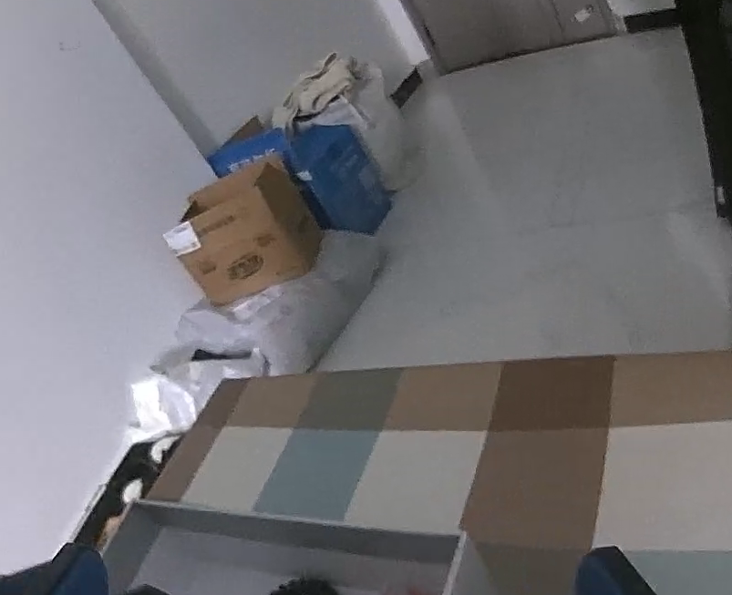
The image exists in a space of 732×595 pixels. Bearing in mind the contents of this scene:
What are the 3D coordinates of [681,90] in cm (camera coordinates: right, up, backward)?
(92.2, 64.5, -140.1)

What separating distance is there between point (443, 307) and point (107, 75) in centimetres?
92.3

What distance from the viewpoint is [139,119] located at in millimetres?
1208

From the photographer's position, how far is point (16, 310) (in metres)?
0.94

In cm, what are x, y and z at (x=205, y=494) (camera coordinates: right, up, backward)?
(-10.1, -12.2, -32.8)

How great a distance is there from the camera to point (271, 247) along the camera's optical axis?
3.783ft

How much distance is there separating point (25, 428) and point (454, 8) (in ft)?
7.33

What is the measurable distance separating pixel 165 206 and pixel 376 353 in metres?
0.61

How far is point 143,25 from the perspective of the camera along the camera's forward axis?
4.137 ft

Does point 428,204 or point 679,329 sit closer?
point 679,329

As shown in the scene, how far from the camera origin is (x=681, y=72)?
4.906 ft

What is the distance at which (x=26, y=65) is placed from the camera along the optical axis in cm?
97.1

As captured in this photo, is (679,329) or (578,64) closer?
(679,329)

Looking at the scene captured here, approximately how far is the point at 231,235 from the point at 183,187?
26.5 centimetres

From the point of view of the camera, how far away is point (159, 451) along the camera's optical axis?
104.9 cm

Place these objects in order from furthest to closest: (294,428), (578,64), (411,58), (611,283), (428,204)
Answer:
(411,58), (578,64), (428,204), (611,283), (294,428)

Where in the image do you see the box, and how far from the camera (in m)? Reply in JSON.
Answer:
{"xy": [303, 528], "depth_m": 0.201}

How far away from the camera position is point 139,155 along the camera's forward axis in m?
1.20
